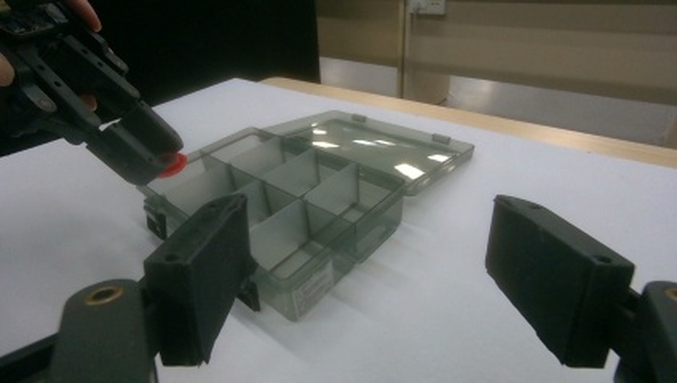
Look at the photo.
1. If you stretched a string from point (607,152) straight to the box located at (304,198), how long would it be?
375 mm
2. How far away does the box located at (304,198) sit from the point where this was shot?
258 mm
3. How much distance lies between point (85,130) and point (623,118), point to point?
2494 mm
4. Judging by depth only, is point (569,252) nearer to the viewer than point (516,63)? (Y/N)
Y
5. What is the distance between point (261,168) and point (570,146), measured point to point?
370 mm
